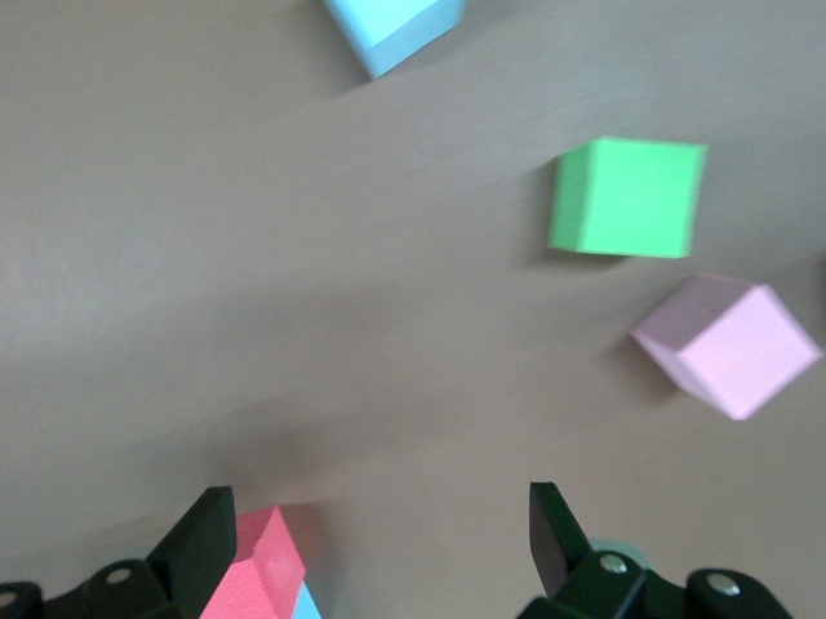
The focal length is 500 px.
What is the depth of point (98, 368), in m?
0.344
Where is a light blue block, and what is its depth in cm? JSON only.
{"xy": [385, 31], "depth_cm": 25.7}
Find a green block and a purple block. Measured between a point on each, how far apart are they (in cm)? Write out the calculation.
Green block: at (626, 192), depth ~ 27.5 cm
Purple block: at (727, 341), depth ~ 28.8 cm
Offset in the image plane ~ 10.5 cm
Depth offset = 28.8 - 27.5 = 1.3 cm
Straight-line distance = sqrt(offset in the image plane**2 + depth offset**2) = sqrt(10.5**2 + 1.3**2) = 10.6 cm
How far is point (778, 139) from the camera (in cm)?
32.9
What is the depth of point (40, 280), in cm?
33.3
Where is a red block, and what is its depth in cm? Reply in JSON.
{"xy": [260, 587], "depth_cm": 31.1}
